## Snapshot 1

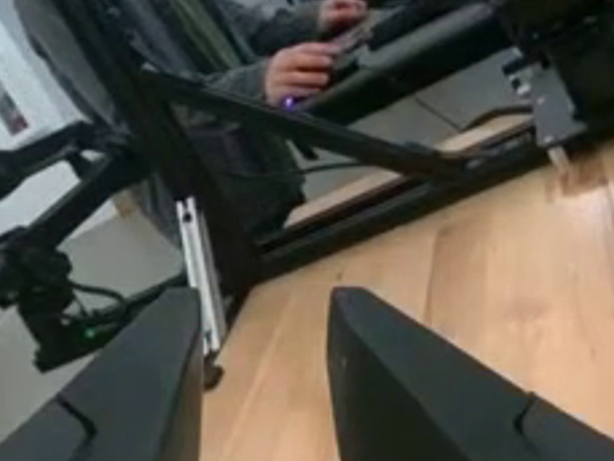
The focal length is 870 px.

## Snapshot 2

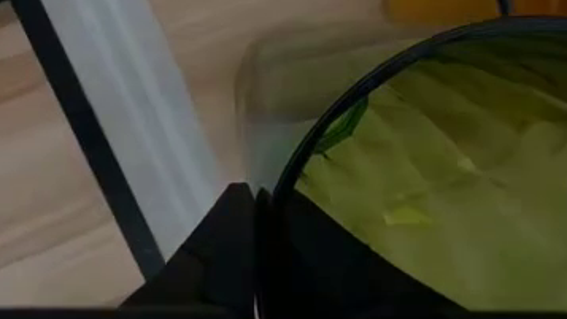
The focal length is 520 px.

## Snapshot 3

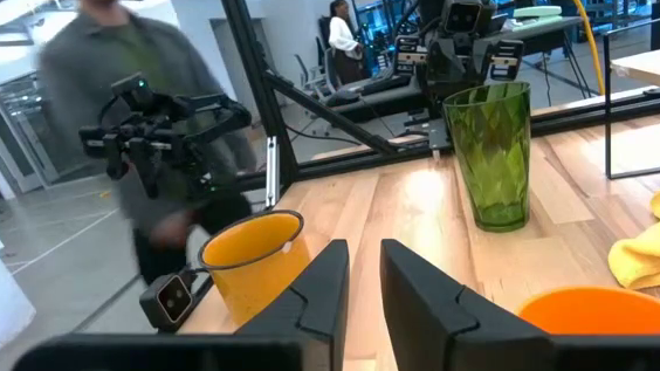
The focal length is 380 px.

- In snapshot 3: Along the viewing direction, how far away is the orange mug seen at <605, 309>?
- 199 mm
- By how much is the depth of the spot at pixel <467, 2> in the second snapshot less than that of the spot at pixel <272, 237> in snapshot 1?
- 595 mm
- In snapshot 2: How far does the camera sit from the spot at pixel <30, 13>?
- 210 mm
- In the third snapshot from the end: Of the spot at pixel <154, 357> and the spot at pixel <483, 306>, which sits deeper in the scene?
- The spot at pixel <483, 306>
